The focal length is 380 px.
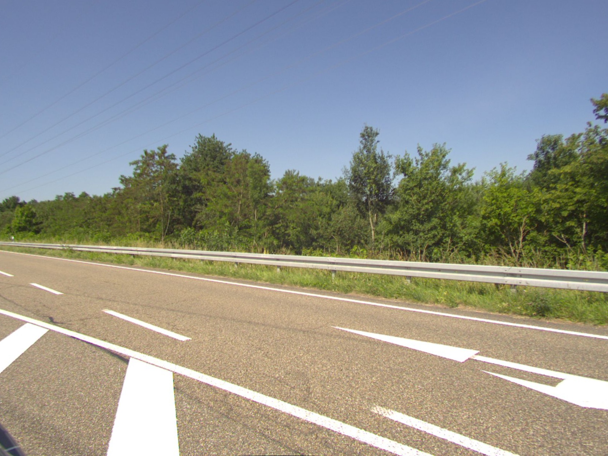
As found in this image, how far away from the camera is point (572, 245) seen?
15795 millimetres

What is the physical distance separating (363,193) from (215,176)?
19.5m

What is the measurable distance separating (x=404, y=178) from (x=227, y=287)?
9.27m

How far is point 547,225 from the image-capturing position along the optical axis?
1586 cm

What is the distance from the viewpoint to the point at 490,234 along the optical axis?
16637mm

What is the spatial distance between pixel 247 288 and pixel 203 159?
3096 centimetres

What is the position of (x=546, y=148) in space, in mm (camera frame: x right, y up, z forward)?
(9833, 3134, 16023)

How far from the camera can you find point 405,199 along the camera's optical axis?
1823 cm

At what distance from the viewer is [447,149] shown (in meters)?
16.4

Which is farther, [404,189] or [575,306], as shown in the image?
[404,189]

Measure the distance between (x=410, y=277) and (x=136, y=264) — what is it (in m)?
12.7

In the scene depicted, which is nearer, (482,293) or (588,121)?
(482,293)

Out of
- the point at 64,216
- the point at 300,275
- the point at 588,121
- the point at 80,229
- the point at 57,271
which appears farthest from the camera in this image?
the point at 64,216

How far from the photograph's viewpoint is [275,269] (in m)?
13.0

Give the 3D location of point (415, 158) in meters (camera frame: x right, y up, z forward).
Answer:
(4.66, 2.85, 16.30)

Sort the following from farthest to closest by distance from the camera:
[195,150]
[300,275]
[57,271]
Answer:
[195,150]
[57,271]
[300,275]

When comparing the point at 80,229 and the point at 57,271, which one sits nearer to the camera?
the point at 57,271

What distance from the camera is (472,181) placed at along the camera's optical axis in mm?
16869

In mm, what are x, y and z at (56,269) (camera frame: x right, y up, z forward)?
(-10941, -1779, 16113)

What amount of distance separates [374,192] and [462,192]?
3.80 m

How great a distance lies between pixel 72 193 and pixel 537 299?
61818 millimetres

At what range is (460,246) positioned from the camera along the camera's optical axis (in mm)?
18059

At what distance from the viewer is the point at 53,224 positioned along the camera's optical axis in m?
51.2
